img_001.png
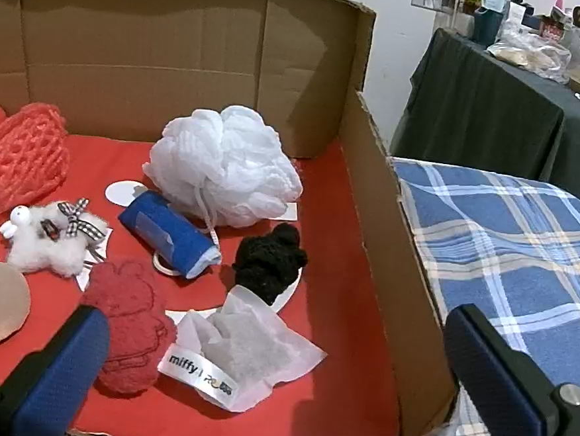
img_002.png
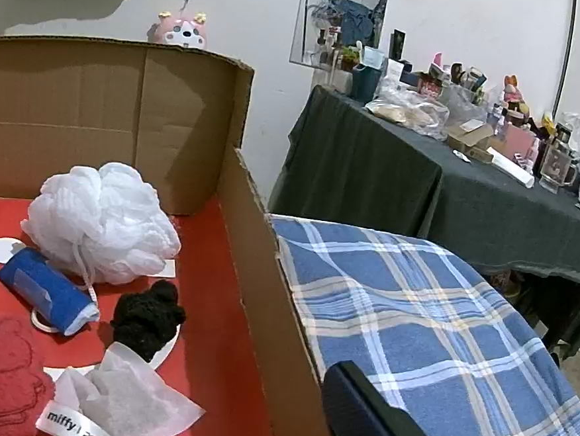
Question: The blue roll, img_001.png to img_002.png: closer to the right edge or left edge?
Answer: left edge

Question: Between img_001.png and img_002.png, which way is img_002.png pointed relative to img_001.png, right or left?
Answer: right

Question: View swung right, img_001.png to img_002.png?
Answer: yes

